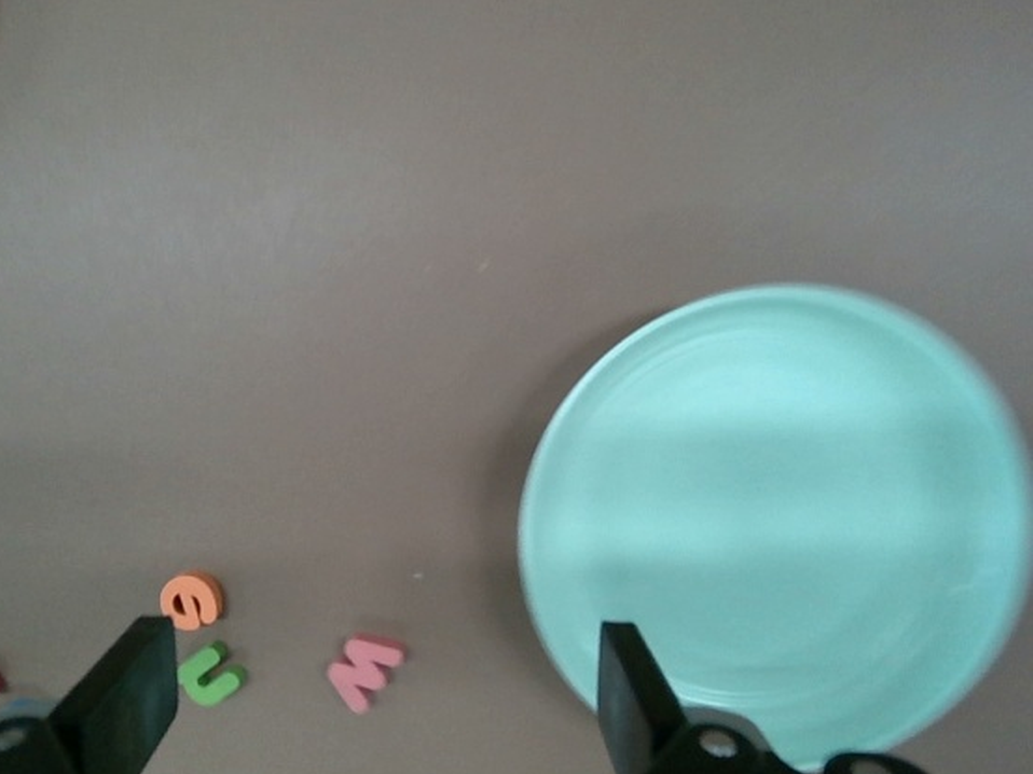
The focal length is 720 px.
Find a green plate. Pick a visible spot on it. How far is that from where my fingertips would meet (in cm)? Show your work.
Where the fingertips would meet: pixel (393, 638), depth ≈ 16.4 cm
Green plate: pixel (780, 504), depth ≈ 30.2 cm
Ahead = object depth - fingertip depth = 30.2 - 16.4 = 13.8 cm
Right of the fingertips ≈ 15.3 cm
Down from the fingertips ≈ -0.6 cm
Total distance = sqrt(ahead^2 + right^2 + down^2) = sqrt(13.8^2 + 15.3^2 + (-0.6)^2) = 20.6 cm
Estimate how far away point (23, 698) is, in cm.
33.9
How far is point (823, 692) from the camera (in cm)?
30.6
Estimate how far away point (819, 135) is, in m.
0.295
